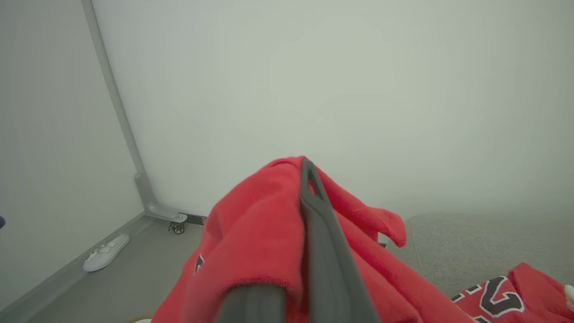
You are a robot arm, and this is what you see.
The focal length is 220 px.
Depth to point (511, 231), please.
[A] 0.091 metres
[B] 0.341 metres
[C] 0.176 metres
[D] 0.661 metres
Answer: B
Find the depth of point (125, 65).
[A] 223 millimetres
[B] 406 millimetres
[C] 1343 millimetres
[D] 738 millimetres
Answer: D
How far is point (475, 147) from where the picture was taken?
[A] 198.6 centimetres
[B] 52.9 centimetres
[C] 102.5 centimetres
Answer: B
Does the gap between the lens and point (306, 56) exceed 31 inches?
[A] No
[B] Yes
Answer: A
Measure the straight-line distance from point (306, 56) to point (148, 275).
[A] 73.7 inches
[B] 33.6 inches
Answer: B
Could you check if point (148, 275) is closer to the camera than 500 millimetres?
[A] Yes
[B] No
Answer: B
